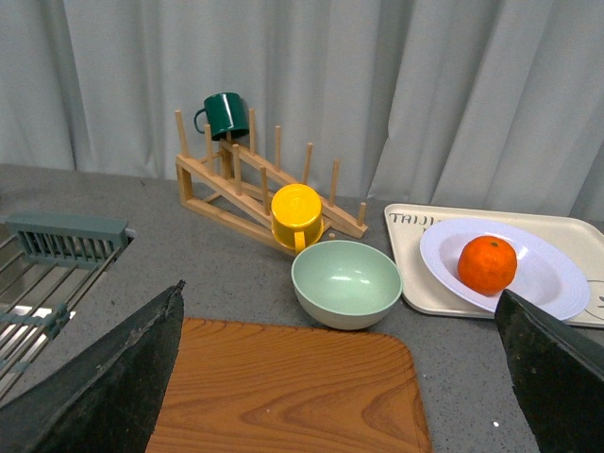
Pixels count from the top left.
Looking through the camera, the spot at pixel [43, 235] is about 63.4 cm away.
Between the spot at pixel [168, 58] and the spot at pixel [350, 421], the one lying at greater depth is the spot at pixel [168, 58].
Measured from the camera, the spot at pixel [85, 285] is 57.5 cm away.
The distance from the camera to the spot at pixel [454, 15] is 57.1 cm.
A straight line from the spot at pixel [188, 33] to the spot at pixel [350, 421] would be 63.3 cm long.
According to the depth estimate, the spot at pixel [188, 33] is 63.3 cm from the camera.
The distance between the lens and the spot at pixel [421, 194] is 74.3 cm.
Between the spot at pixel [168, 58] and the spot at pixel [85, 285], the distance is 40.5 cm.
